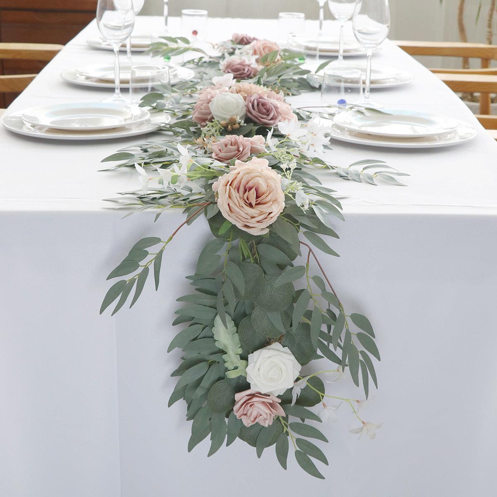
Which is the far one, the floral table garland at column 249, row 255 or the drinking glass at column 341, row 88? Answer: Of the pair the floral table garland at column 249, row 255 and the drinking glass at column 341, row 88, the one farther out is the drinking glass.
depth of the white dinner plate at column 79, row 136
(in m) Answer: The camera is separated from the white dinner plate at column 79, row 136 by 1.600 m.
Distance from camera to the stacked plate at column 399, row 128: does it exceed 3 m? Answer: no
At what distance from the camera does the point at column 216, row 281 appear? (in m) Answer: Relative to the camera, the point at column 216, row 281 sits at a depth of 1.340 m.
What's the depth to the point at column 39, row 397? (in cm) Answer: The camera sees the point at column 39, row 397 at a depth of 141.1 cm.
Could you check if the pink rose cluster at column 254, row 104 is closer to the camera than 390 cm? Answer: yes
